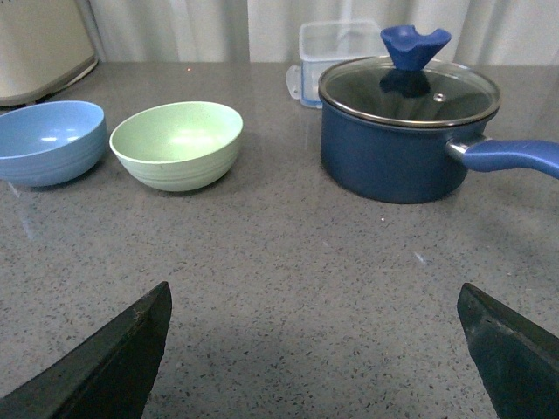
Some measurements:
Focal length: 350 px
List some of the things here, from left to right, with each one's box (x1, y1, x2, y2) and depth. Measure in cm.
1. light blue bowl: [0, 101, 108, 187], 41.8 cm
2. beige appliance: [0, 0, 97, 106], 55.3 cm
3. light green bowl: [109, 102, 243, 191], 40.7 cm
4. clear plastic container: [286, 20, 388, 108], 64.8 cm
5. blue pot with lid: [319, 25, 559, 203], 27.4 cm

